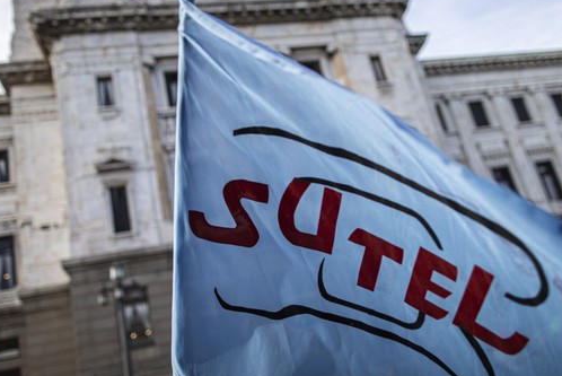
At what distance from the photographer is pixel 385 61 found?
19.3 meters

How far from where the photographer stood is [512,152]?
23185 millimetres

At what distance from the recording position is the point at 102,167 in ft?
50.9

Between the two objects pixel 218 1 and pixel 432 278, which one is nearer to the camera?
pixel 432 278

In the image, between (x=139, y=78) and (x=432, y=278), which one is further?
(x=139, y=78)

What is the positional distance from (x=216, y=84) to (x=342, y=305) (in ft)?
4.96

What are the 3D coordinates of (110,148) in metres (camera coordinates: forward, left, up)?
(16.02, 6.03, 1.37)

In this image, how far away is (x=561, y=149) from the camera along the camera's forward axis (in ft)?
77.4

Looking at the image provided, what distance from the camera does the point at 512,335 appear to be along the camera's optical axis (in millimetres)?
2153

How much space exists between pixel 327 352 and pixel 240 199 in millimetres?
897

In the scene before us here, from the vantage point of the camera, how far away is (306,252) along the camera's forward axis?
7.62 feet

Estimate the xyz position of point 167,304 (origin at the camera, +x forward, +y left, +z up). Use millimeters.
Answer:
(14449, 3689, -3798)

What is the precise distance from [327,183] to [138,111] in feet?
50.7

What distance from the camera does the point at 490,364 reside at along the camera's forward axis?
81.8 inches

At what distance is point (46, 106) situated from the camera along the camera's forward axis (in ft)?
60.7

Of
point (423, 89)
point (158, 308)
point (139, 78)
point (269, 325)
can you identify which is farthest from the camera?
point (423, 89)

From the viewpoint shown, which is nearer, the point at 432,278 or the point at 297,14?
the point at 432,278

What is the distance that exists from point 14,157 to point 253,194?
64.2ft

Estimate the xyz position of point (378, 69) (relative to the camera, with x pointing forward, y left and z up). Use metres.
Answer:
(19.41, -4.20, 5.06)

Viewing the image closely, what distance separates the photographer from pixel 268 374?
1949 mm

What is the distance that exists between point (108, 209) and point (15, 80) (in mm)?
7708

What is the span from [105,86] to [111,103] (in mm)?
729

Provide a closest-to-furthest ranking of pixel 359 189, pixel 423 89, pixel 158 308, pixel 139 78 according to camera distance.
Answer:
1. pixel 359 189
2. pixel 158 308
3. pixel 139 78
4. pixel 423 89
